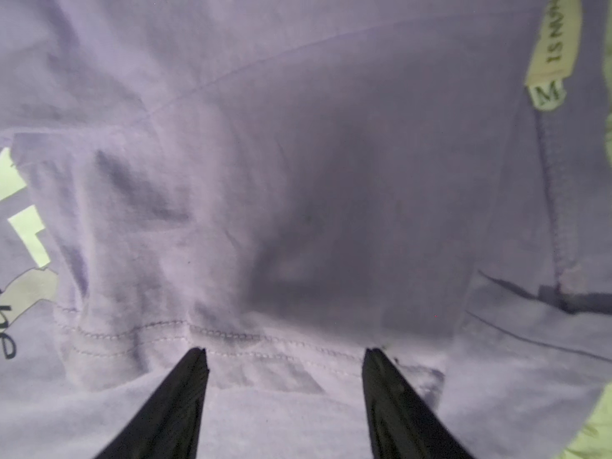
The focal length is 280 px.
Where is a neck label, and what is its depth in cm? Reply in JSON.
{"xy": [553, 42], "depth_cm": 9.1}
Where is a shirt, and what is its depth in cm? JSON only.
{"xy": [289, 176], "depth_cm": 10.7}
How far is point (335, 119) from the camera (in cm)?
10.2
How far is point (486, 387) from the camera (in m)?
0.114
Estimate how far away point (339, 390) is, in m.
0.121
